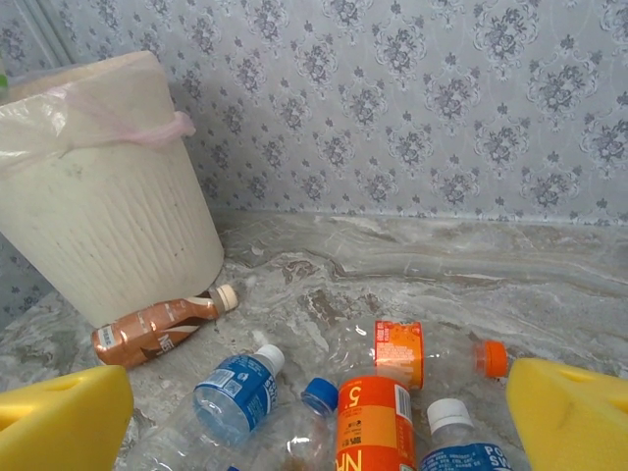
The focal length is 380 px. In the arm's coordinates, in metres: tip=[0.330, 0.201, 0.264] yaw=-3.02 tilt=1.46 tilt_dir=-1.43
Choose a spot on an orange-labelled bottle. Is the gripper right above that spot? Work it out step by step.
Orange-labelled bottle: pixel (376, 432)
Spot straight below the gripper: below the image
Gap right in the image ≈ -0.003 m
Gap up in the image ≈ 0.094 m
Image right, in the arm's axes = (cos(yaw), sin(yaw)) = (cos(-3.02), sin(-3.02)) = (-0.993, -0.121)
Image up, in the arm's axes = (-sin(yaw), cos(yaw)) = (0.121, -0.993)
Move = gap right × image right + gap up × image up = -0.003 × (-0.993, -0.121) + 0.094 × (0.121, -0.993) = (0.014, -0.093) m
Goal = tip + move = (0.330, 0.201) + (0.014, -0.093) = (0.344, 0.108) m
Distance to move = √(0.014² + (-0.093)²) = 0.094 m
Lined up (within 0.02 m)? 0.094 ≥ 0.02, so no
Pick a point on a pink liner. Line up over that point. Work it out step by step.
Pink liner: pixel (125, 125)
Spot straight below the gripper: below the image
Gap right in the image ≈ -0.191 m
Gap up in the image ≈ 0.328 m
Image right, in the arm's axes = (cos(yaw), sin(yaw)) = (cos(-3.02), sin(-3.02)) = (-0.993, -0.121)
Image up, in the arm's axes = (-sin(yaw), cos(yaw)) = (0.121, -0.993)
Move = gap right × image right + gap up × image up = -0.191 × (-0.993, -0.121) + 0.328 × (0.121, -0.993) = (0.229, -0.303) m
Goal = tip + move = (0.330, 0.201) + (0.229, -0.303) = (0.559, -0.102) m
Distance to move = √(0.229² + (-0.303)²) = 0.380 m
Lined up before moving (within 0.02 m)? 0.380 ≥ 0.02, so no
